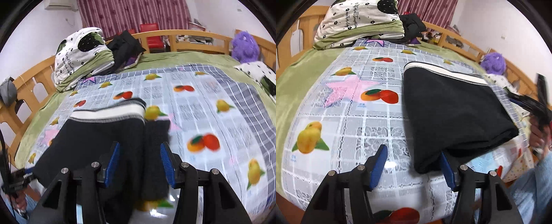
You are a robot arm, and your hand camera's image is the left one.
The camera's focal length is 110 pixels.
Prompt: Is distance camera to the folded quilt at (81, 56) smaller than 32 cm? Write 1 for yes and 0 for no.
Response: 0

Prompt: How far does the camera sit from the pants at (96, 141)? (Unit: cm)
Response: 18.2 cm.

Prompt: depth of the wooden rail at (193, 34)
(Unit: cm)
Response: Roughly 69.5 cm from the viewpoint.

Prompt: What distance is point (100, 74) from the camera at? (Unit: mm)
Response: Depth: 650 mm.

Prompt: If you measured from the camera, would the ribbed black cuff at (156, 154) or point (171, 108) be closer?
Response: Should be the ribbed black cuff at (156, 154).

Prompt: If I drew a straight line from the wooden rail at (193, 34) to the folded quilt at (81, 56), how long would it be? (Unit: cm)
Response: ~100.8 cm

